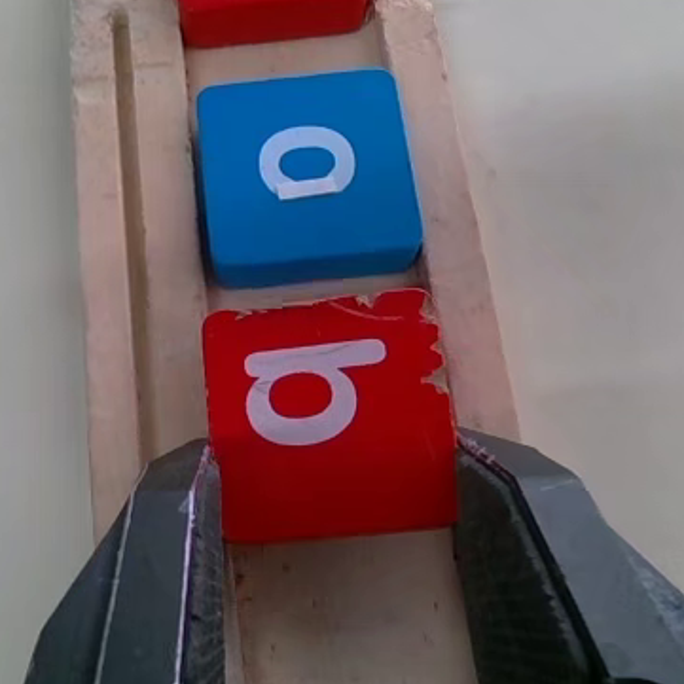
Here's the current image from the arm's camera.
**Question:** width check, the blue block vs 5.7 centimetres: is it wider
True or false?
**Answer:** false

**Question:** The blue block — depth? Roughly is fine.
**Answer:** 11 centimetres

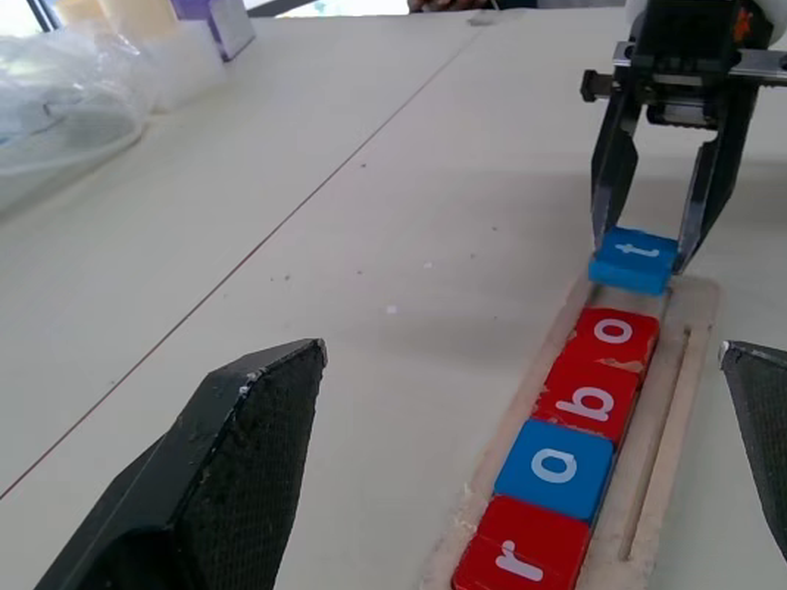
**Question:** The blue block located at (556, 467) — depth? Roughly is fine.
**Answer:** 19 centimetres

